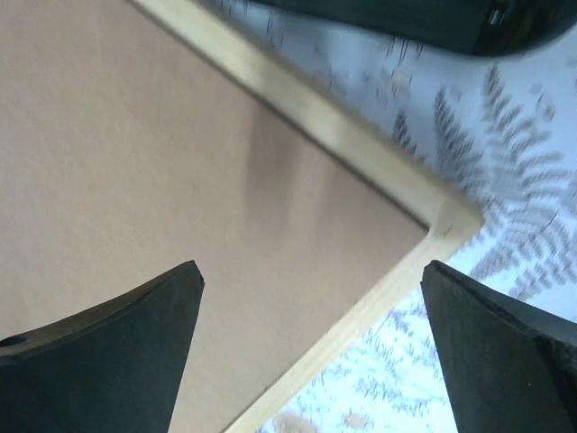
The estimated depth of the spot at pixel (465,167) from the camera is 15.9 cm.
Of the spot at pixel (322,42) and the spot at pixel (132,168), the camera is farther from the spot at pixel (132,168).
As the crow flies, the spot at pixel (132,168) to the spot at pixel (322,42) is 12.1 cm.
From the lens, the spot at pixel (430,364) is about 20.7 cm away.
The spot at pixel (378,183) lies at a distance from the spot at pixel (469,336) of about 7.8 cm.
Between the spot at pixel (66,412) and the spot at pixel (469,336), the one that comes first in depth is the spot at pixel (66,412).
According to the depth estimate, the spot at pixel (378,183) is 16.3 cm from the camera.
